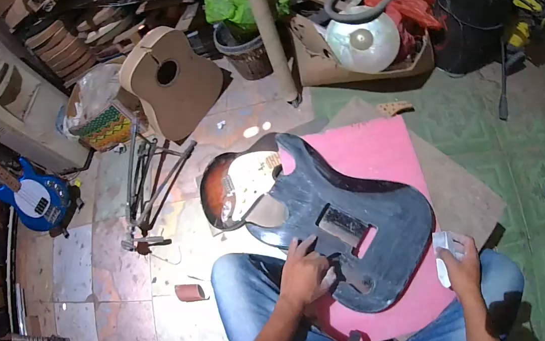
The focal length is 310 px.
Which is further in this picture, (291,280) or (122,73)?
(122,73)

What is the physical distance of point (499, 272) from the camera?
49.5 cm

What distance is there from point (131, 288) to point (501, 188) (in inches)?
63.60

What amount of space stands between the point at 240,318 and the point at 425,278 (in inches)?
16.15

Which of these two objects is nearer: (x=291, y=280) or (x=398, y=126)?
(x=291, y=280)

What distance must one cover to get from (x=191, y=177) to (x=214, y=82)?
0.439 meters

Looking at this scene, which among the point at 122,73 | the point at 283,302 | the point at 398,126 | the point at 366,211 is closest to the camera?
the point at 283,302

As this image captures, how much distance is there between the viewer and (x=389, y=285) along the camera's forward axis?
1.874ft

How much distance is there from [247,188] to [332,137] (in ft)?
1.610

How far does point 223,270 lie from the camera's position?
61.4 cm

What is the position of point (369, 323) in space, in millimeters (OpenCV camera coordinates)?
(207, 341, 602)

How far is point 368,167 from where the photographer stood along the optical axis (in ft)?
2.398

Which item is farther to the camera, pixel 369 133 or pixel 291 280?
pixel 369 133

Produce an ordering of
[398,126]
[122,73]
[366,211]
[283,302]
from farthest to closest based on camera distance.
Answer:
[122,73] > [398,126] > [366,211] > [283,302]

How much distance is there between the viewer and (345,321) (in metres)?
0.618

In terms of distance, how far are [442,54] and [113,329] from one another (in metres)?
1.937

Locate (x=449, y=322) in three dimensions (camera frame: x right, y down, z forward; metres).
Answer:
(0.341, 0.297, 0.479)

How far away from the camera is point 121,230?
131.0 cm

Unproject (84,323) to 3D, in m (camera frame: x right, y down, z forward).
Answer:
(-0.988, 0.691, 1.191)

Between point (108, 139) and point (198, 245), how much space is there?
73.7 centimetres

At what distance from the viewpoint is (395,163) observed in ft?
2.366

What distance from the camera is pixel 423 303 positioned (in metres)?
0.581

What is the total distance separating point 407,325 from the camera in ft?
1.902
